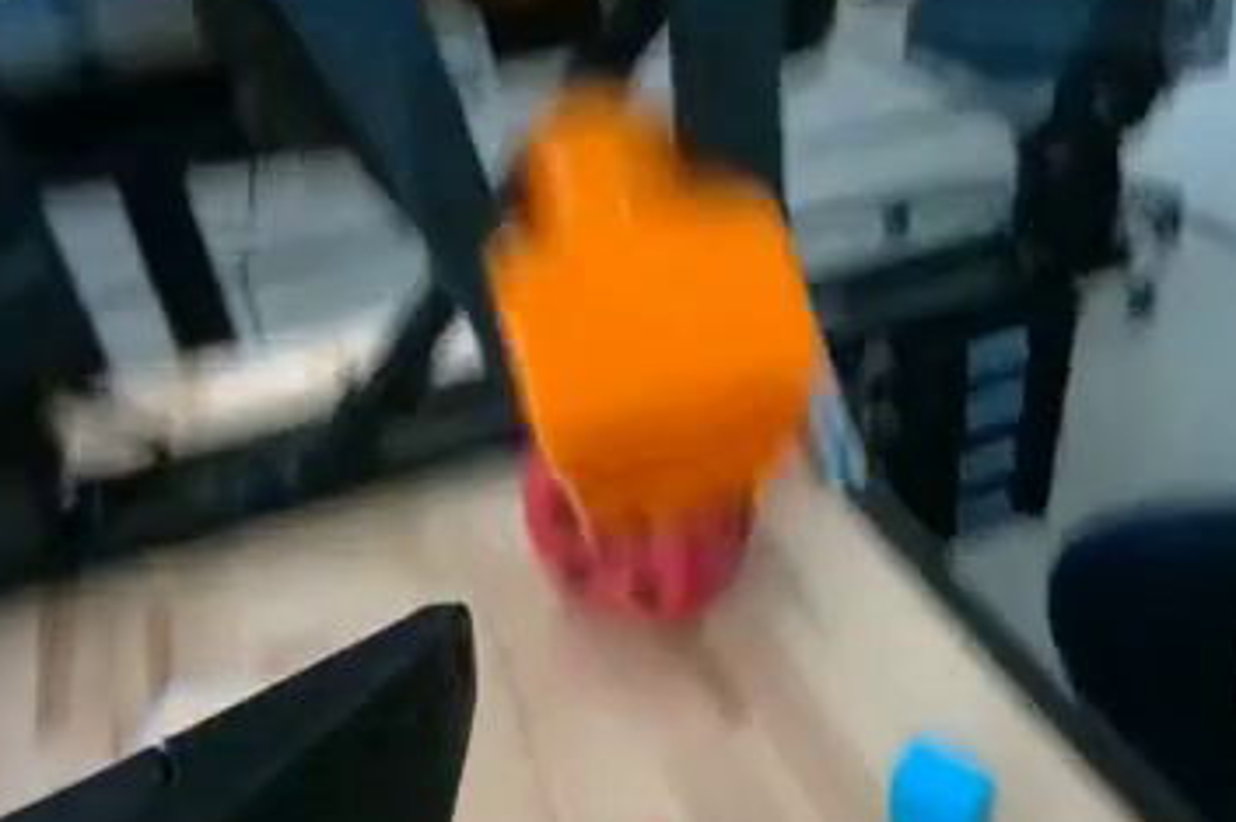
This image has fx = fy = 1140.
Query: Give your best guess for how wide the orange brick @ column 649, row 330 is.
a. 3.2 cm b. 14.3 cm c. 6.8 cm
Result: a
Query: What's the camera depth reading for the orange brick @ column 649, row 330?
a. 21.8 cm b. 11.5 cm
Result: b
